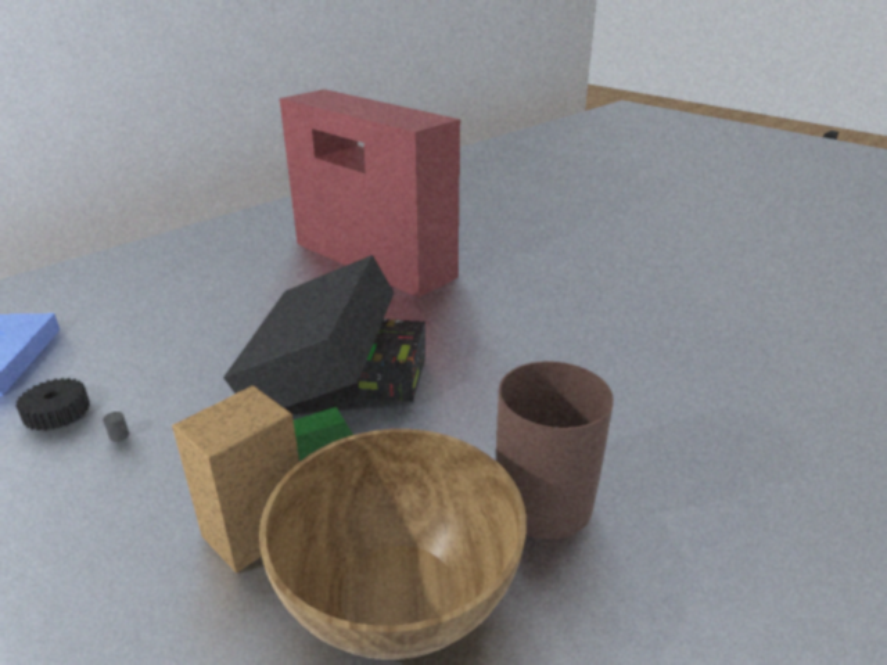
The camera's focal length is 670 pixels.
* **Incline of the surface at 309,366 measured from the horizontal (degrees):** 90
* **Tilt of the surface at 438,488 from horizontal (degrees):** 61
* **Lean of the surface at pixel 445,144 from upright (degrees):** 0
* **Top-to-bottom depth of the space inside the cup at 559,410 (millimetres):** 85
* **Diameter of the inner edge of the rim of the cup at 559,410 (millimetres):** 67
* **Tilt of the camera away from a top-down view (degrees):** 59
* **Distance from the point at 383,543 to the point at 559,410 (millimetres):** 145
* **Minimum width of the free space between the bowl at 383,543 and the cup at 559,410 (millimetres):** 16
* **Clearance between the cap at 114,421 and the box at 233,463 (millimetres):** 129
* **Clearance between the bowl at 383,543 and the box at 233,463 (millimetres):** 12
